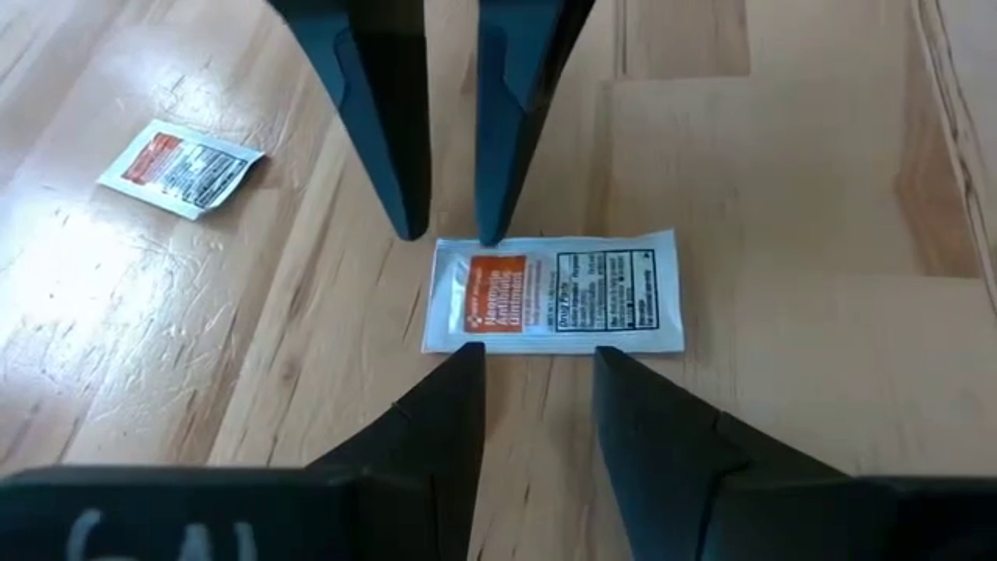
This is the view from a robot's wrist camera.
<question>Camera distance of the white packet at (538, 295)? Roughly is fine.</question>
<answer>About 130 mm from the camera.</answer>
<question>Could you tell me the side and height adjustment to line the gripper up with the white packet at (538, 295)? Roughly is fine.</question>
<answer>1 mm to the left and 9 mm up, roughly.</answer>
